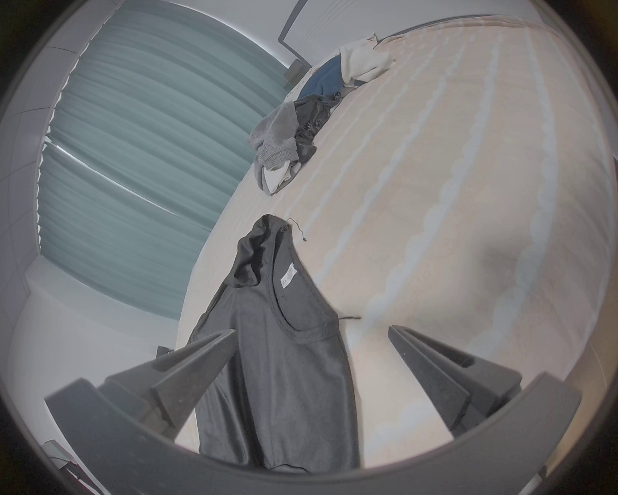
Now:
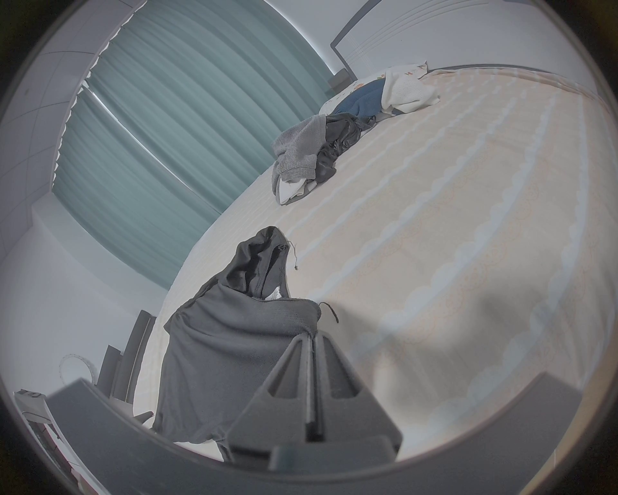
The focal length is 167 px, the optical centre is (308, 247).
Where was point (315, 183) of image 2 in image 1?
[299, 164]
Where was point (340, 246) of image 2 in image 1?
[342, 204]
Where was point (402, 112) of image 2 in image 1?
[364, 82]
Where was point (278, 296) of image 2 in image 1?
[294, 272]
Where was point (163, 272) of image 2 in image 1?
[169, 304]
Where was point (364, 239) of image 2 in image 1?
[364, 190]
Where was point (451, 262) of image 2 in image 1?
[451, 179]
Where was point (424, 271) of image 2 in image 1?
[430, 194]
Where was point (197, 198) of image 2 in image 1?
[184, 221]
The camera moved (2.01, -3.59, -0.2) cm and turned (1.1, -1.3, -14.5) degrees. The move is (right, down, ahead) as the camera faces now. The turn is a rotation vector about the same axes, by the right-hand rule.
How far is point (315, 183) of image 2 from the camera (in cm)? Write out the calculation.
In image 1: (299, 164)
Lens distortion: too large to triangulate
Depth by eye ≈ 35.7 cm
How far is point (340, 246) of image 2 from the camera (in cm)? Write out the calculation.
In image 1: (342, 204)
Lens distortion: small
With the camera's turn undone = (342, 204) rotated by (-1.1, 1.3, 14.5) degrees = (355, 217)
Disparity in y = 217 - 246 = -29 px
Pixels from centre = 217 - 247 = -30 px
Depth = (focal length * move down - pixels from centre * move ahead) / disparity = (167 * (-3.59) - (-30) * (-0.2)) / (-29) = (-599.53 - 6) / (-29) = -605.53 / (-29) = 20.9 cm
